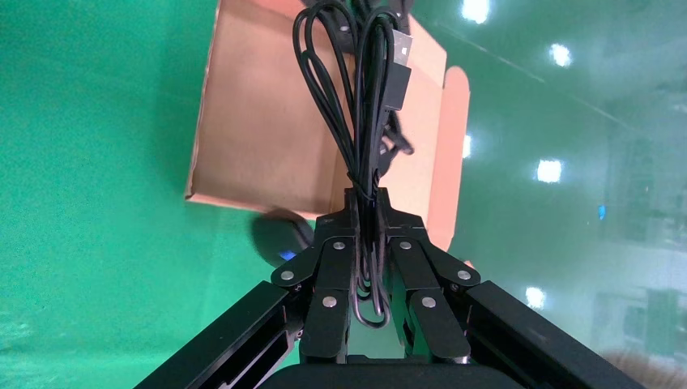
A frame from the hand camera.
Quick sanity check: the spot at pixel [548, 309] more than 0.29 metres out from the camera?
yes
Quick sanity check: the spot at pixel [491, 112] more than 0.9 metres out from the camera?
no
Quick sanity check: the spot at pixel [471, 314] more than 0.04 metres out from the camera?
yes
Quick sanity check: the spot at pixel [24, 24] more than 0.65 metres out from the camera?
no
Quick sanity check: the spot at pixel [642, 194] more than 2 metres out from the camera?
no
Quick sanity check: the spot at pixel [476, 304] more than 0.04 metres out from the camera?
yes
